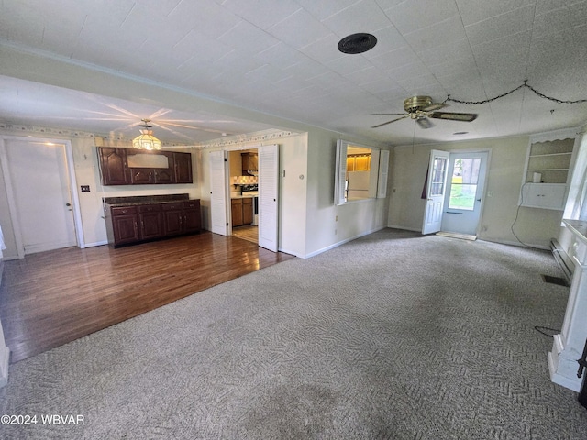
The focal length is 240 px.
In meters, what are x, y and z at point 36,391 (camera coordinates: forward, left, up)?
(1.62, 1.76, -1.17)

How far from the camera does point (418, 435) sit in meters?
1.37

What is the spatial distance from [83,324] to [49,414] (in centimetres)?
107

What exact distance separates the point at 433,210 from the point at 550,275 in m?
2.56

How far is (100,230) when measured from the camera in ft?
16.3

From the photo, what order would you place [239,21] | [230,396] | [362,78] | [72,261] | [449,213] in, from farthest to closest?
[449,213] > [72,261] > [362,78] > [230,396] > [239,21]

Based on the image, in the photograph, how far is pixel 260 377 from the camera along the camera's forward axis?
69.3 inches

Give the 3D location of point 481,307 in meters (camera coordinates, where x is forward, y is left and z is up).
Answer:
(2.71, -2.16, -1.01)

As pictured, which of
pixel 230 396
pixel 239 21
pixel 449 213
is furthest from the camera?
pixel 449 213

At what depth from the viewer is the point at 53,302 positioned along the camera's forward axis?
2.72 m

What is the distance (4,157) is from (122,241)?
2.15m

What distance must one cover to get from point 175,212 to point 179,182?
874mm

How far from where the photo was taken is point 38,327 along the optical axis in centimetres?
227

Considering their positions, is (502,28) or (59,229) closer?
(502,28)

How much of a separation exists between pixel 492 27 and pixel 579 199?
4.39 meters

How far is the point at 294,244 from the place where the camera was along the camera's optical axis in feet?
14.5

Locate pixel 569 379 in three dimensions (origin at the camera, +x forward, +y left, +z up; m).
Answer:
(1.70, -1.98, -1.15)

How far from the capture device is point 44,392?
161 cm

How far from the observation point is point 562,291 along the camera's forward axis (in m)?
3.04

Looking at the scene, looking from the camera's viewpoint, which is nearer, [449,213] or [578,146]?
[578,146]

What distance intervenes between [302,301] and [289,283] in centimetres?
49

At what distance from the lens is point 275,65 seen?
187 centimetres
